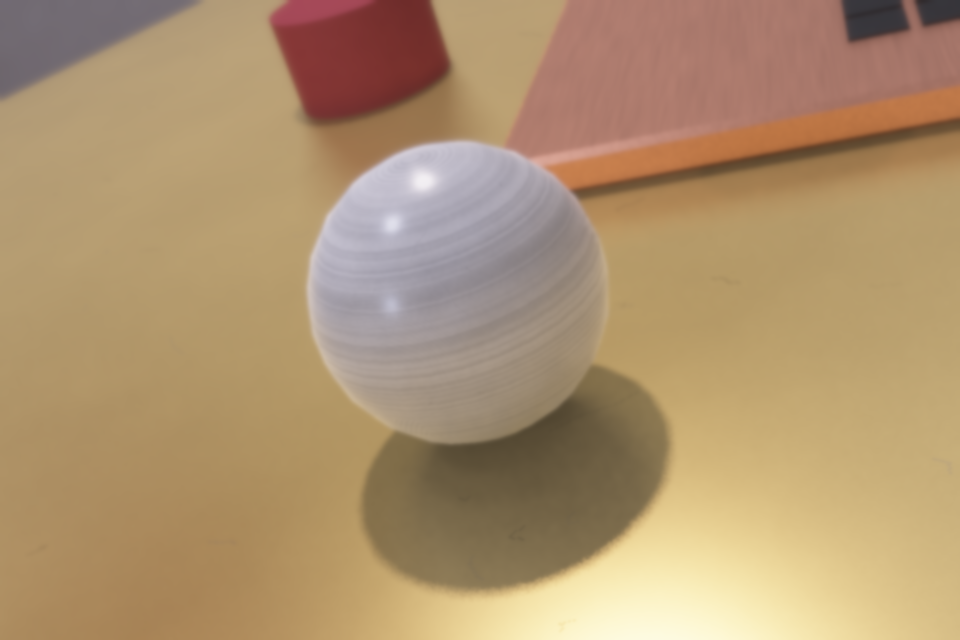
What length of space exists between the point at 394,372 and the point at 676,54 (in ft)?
0.615

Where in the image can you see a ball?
(458,292)

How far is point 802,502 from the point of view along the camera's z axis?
19.2 centimetres

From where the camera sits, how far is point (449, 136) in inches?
15.19

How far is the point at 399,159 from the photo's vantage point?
215 mm

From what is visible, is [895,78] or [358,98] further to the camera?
[358,98]

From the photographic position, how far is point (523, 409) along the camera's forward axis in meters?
0.211

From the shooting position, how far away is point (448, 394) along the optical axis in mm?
204

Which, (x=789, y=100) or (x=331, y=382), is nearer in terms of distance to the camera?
(x=331, y=382)

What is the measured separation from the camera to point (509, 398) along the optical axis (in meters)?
0.207

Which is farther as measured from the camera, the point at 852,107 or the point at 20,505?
the point at 852,107

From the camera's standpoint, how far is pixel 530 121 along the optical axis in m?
0.341

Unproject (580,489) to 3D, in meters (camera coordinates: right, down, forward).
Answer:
(0.018, 0.030, 0.211)

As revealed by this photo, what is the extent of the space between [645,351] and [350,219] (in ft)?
0.231

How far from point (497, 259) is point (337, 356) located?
0.035 meters

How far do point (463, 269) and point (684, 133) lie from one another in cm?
12.6

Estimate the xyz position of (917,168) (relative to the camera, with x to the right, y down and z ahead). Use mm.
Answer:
(101, -35, 276)

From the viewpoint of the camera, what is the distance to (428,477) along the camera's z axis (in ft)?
0.748
